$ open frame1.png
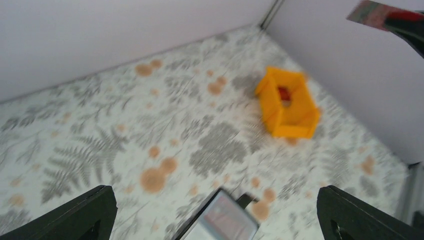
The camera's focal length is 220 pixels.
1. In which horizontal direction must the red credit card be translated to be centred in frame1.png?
Left.
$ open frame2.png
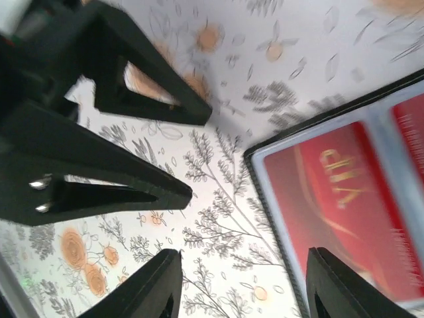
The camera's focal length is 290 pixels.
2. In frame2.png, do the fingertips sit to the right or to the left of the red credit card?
Left.
